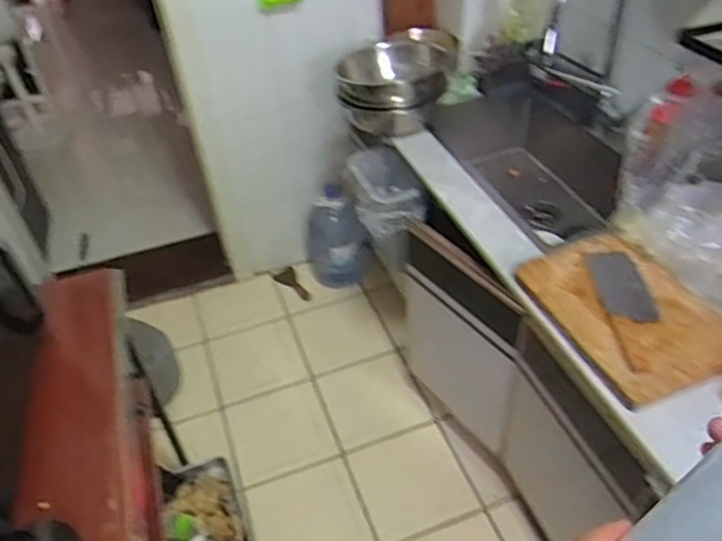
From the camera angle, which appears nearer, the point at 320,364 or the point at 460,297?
the point at 460,297

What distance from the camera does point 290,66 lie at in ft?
5.952

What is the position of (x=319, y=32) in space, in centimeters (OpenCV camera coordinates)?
(-11.8, -68.3, 175.9)

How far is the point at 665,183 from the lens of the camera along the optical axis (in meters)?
1.197

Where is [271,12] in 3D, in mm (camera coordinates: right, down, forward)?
(-245, -711, 1688)

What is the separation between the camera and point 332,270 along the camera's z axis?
2.184 meters

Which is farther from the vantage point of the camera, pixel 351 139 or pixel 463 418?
pixel 351 139

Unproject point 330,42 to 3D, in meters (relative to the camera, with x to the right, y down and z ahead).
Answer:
(-0.088, -0.667, 1.795)

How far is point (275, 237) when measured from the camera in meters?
2.171

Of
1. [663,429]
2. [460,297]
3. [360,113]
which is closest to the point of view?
[663,429]

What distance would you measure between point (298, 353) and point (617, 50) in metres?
1.287

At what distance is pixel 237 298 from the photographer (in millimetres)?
2186

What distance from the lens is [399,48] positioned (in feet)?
5.088

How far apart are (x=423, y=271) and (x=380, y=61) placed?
1.868 ft

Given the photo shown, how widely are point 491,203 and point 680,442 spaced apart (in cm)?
63.7

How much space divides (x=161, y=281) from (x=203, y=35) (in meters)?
0.911

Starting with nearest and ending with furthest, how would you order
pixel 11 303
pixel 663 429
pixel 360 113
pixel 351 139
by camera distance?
pixel 663 429 → pixel 11 303 → pixel 360 113 → pixel 351 139

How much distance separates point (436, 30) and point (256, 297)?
1.071 meters

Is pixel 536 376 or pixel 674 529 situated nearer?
pixel 674 529

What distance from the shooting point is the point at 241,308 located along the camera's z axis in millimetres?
2158

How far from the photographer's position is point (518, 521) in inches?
60.88

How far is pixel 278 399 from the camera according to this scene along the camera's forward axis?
6.393 feet

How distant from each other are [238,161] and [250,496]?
1020mm
